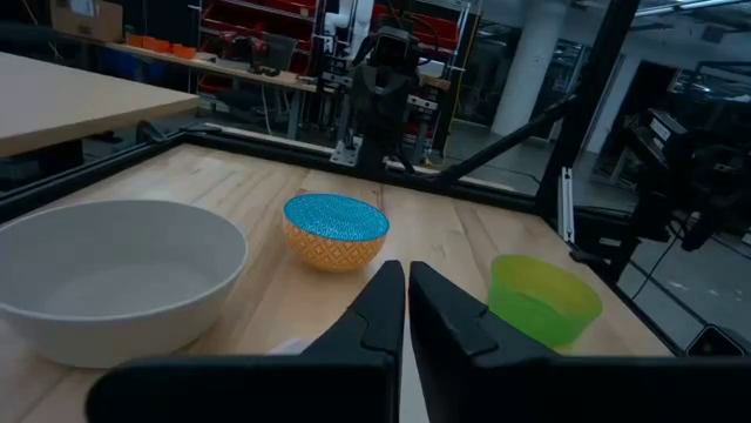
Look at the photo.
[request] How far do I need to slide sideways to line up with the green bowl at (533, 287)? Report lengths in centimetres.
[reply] Right: 18.5 cm
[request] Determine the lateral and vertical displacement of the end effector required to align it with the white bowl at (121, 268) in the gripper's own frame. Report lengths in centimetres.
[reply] Left: 25.6 cm, then down: 11.5 cm
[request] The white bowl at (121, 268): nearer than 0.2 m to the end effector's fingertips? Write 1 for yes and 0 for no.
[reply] 0
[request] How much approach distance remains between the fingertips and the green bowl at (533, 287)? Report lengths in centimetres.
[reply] 32.5 cm
